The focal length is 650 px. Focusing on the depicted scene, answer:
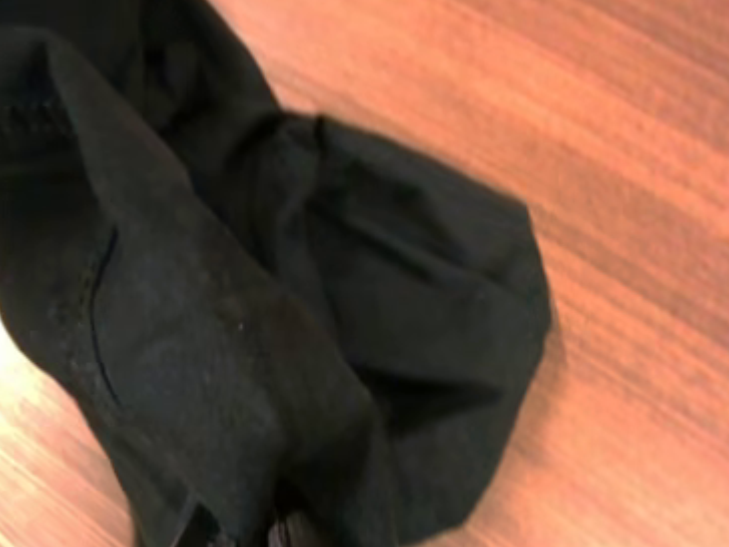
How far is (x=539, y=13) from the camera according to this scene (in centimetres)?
38.7

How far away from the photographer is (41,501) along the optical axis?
296 millimetres

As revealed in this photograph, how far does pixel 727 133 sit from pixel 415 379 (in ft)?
0.71

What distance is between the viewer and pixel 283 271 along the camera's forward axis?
320mm

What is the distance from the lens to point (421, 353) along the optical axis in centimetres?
32.2

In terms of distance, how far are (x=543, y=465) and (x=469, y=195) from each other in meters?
0.14

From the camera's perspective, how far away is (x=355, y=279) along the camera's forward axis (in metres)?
0.33

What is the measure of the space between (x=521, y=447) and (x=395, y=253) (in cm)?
11.1

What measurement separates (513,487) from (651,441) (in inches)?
2.75

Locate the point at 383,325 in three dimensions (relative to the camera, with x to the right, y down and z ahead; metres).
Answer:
(0.008, 0.026, 0.325)

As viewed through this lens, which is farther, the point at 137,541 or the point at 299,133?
the point at 299,133

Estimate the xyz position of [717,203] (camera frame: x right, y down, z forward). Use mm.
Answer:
(180, -36, 366)

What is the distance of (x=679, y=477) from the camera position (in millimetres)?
328

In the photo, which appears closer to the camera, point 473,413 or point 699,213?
point 473,413

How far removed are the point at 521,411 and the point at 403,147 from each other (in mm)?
146

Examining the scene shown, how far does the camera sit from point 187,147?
1.061 ft

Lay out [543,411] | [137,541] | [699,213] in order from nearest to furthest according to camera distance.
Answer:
[137,541] < [543,411] < [699,213]

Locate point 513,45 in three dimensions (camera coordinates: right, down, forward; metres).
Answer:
(0.082, -0.128, 0.380)

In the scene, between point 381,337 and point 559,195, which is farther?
point 559,195

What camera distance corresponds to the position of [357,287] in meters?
0.33

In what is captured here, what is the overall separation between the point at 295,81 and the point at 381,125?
2.16 inches

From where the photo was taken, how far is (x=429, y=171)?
1.136 ft

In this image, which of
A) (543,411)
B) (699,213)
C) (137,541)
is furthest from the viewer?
(699,213)
